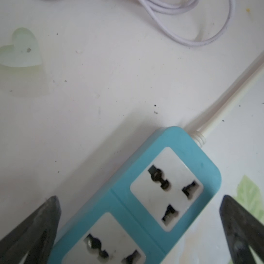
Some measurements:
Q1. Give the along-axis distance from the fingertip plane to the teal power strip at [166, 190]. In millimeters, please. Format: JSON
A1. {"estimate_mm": 9}

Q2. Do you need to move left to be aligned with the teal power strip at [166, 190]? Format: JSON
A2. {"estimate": false}

